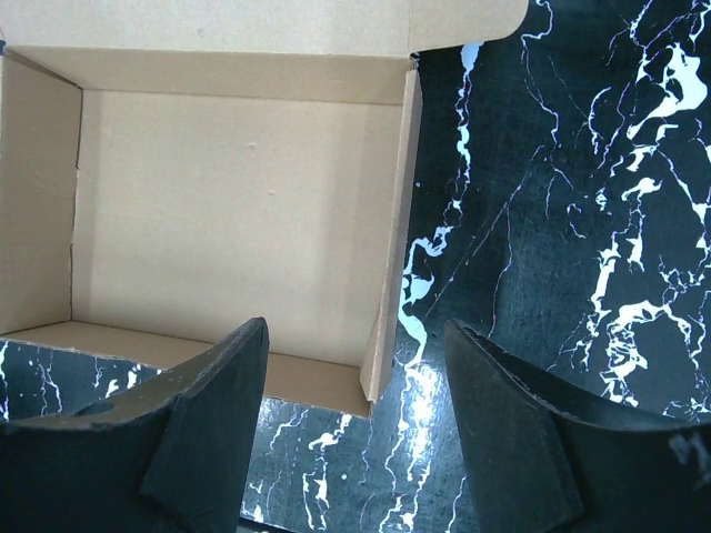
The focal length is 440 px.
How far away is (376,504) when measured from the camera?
0.312m

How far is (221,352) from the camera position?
0.359ft

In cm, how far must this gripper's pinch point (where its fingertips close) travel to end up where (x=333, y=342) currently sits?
15.8

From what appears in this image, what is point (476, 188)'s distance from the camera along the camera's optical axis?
0.282 meters

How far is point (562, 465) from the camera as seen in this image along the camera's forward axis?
0.063 m

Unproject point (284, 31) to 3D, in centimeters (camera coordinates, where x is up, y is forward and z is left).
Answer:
(12.7, 22.8, 4.0)

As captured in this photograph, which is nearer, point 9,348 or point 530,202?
point 530,202

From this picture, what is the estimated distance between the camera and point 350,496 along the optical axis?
31.5 centimetres

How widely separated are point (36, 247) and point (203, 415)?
293mm

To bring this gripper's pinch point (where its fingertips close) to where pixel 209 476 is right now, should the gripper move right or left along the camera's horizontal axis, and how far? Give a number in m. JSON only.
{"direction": "left", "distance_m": 0.030}

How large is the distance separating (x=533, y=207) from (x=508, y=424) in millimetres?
219

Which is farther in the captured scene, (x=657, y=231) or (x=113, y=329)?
(x=113, y=329)

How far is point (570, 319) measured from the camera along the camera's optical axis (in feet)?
0.913

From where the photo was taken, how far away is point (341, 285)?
300 mm

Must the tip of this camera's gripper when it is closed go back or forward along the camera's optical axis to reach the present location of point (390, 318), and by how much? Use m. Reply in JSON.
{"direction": "forward", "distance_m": 0.105}

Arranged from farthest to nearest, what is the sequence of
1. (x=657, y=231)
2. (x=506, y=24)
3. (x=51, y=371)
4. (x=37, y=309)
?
(x=51, y=371) → (x=37, y=309) → (x=657, y=231) → (x=506, y=24)

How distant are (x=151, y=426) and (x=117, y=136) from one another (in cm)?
32.1

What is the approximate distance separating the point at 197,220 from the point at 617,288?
0.941 ft

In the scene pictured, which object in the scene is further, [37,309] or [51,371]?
[51,371]

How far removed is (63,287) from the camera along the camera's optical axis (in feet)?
1.082

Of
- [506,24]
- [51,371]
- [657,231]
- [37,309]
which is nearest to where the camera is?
[506,24]

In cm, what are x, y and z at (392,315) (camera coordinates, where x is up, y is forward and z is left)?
(-2.7, 26.7, -2.0)

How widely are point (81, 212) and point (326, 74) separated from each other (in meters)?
0.221

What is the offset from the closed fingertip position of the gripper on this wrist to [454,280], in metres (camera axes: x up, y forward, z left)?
(0.013, 0.140, -0.065)

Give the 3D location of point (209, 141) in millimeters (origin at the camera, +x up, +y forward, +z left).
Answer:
(92, 309, 107)

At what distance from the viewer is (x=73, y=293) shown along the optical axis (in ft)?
1.109

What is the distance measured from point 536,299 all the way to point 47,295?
345 mm
